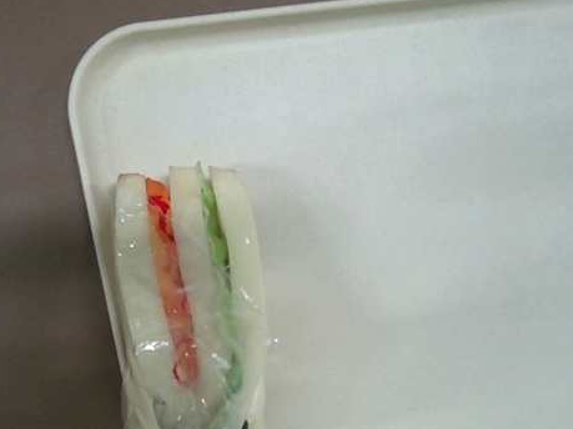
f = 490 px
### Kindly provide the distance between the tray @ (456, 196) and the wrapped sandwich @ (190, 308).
14.5 cm.

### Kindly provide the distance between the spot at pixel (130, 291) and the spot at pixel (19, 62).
12.1 cm.

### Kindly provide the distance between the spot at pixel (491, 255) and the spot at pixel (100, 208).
18.5 cm.

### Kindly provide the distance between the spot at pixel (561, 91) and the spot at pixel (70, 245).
23.9 cm.

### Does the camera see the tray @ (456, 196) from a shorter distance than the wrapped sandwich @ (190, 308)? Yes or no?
No.

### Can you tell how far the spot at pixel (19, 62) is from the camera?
20.5 cm.

